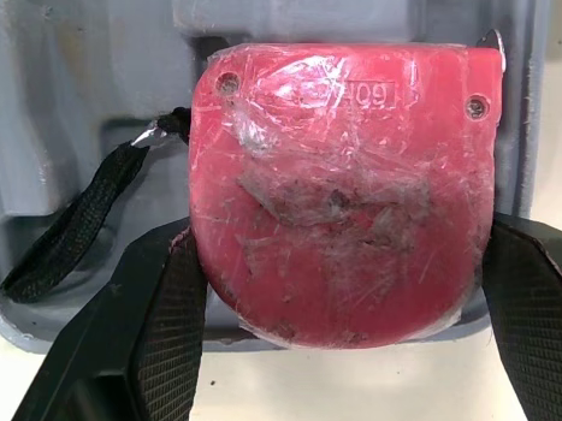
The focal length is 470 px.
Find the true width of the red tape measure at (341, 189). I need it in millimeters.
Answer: around 57 mm
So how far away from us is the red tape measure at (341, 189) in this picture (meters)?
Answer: around 0.084 m
